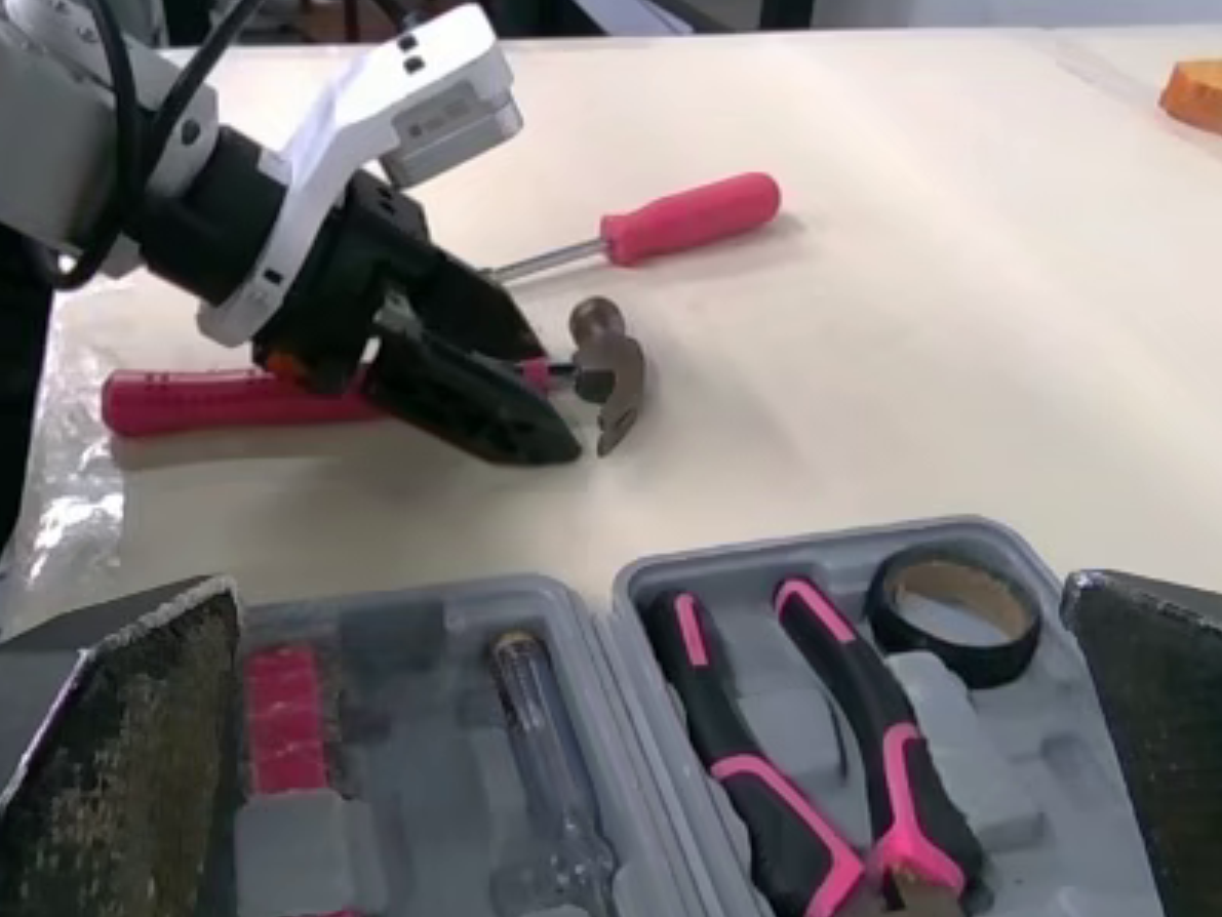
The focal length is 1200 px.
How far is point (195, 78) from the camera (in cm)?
31.7
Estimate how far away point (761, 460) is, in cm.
38.0
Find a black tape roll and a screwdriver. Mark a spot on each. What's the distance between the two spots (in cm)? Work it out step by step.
Black tape roll: at (946, 573), depth ≈ 31.5 cm
Screwdriver: at (684, 220), depth ≈ 48.5 cm
Offset in the image plane ≈ 14.6 cm
Depth offset = 48.5 − 31.5 = 17.0 cm
Distance = √(offset in the image plane² + depth offset²) = √(14.6² + 17.0²) = 22.4 cm
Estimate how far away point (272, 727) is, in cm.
27.2
